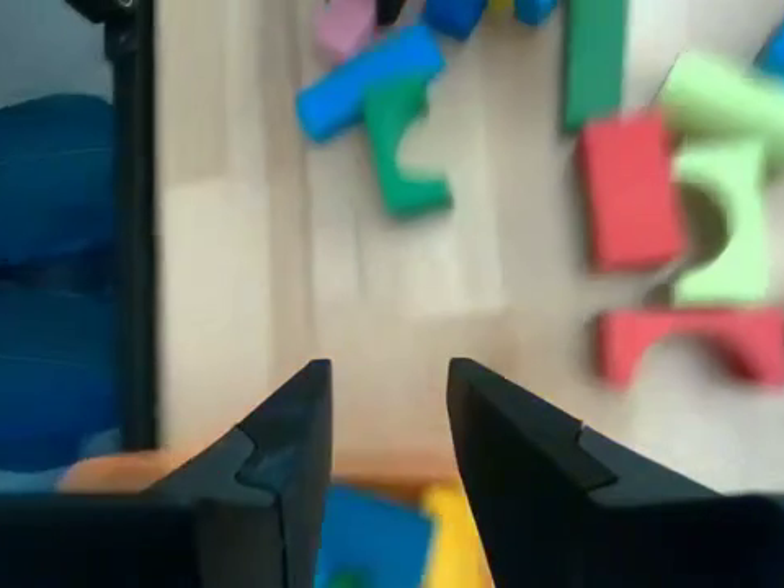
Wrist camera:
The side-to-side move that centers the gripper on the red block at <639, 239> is 10.4 cm to the right.
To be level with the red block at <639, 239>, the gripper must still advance 10.4 cm.
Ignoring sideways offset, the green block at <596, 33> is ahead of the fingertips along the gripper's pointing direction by 16.3 cm.
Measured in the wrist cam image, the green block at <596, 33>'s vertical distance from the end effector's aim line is 8.2 cm up.
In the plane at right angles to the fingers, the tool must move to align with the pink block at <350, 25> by 0.9 cm to the left and 8.8 cm up.
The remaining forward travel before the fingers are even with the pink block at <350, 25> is 19.8 cm.
